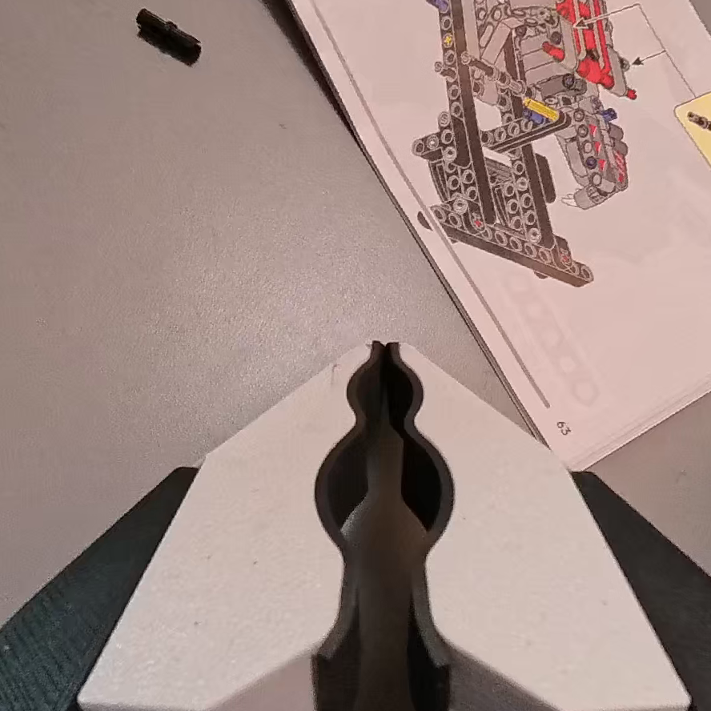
### is the spot at pixel (282, 686) nearer to camera compared to the open instruction booklet at pixel (572, 136)
Yes.

### From this vantage point, how far off is the small black pin at pixel (169, 37)?
Around 17.4 cm.

### distance from the small black pin at pixel (169, 37) to the open instruction booklet at pixel (572, 136)?
Around 11.2 cm.

### Please tell me the depth of the spot at pixel (204, 329) as seen from the camera.
Around 15.1 cm.

